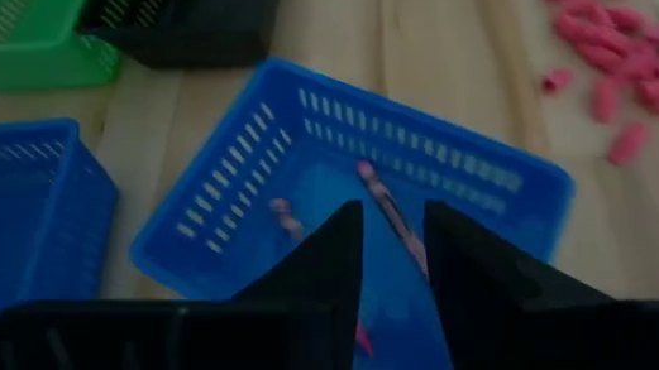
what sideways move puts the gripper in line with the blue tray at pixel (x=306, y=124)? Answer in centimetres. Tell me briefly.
It comes to 4.0 centimeters left.
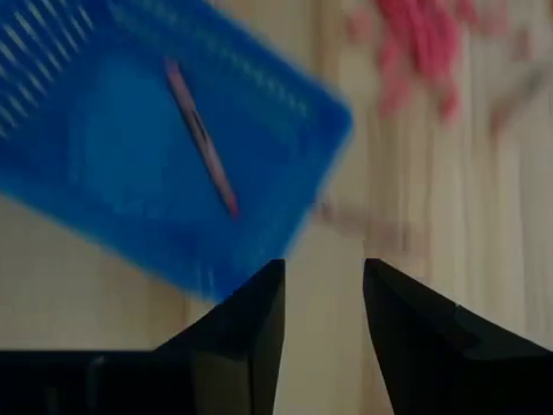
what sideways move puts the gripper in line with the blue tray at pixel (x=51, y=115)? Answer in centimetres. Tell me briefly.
It comes to 13.5 centimeters left.
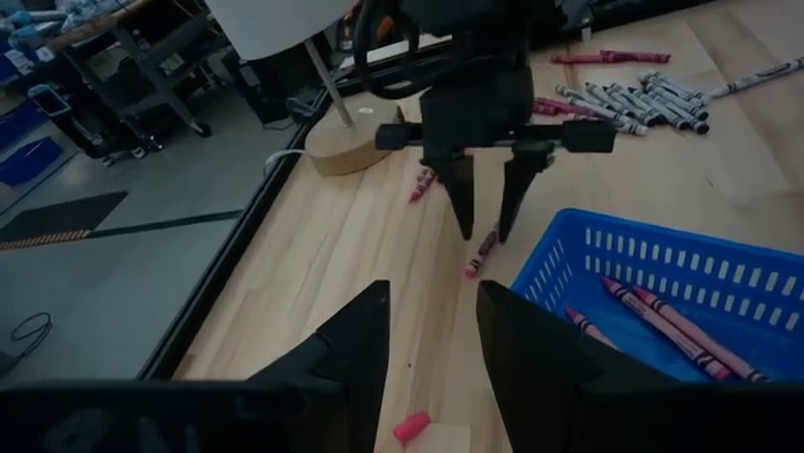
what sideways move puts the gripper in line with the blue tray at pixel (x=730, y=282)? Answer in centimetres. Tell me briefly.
It comes to 17.9 centimeters right.
